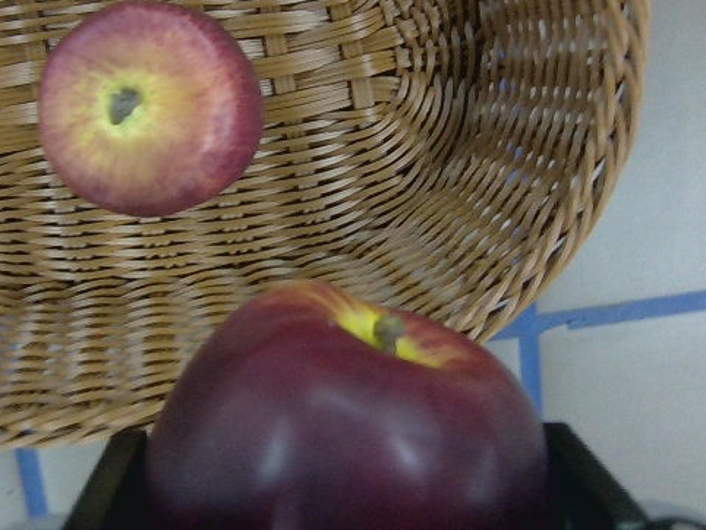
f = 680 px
Camera-to-apple at x=151, y=103 range? No need to be exact. Say it as you would aloud.
Answer:
twenty-two centimetres
Quick check: the apple at x=151, y=103 wider than 9.5 centimetres? Answer yes or no.
Answer:
no
